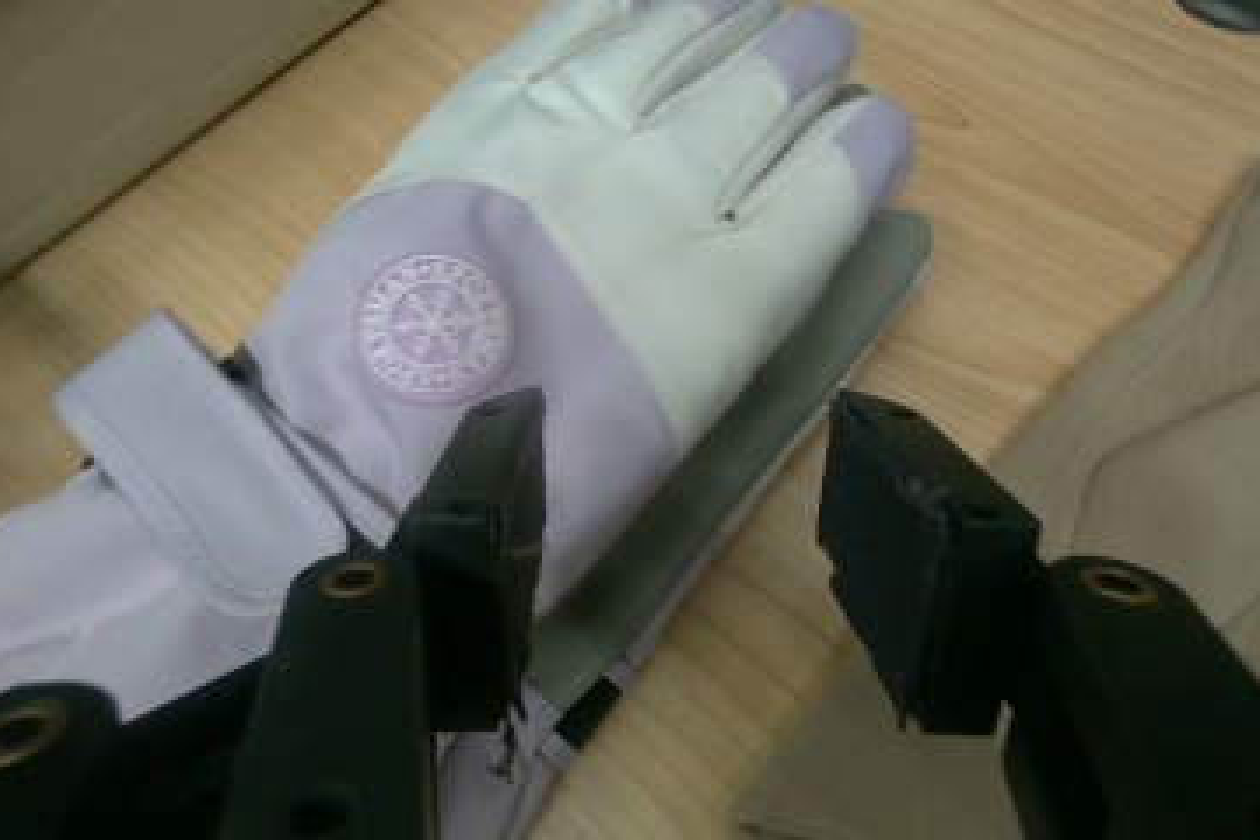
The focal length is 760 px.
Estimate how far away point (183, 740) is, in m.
0.06
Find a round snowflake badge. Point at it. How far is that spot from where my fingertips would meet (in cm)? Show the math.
Where the fingertips would meet: at (671, 463), depth ≈ 11.2 cm
Round snowflake badge: at (435, 327), depth ≈ 14.1 cm
Forward = object depth - fingertip depth = 14.1 - 11.2 = 2.9 cm
Right of the fingertips ≈ -4.1 cm
Down from the fingertips ≈ -2.4 cm
Distance = √(forward² + right² + down²) = √(2.9² + (-4.1)² + (-2.4)²) = 5.6 cm
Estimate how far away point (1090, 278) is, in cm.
21.3
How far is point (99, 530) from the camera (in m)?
0.14
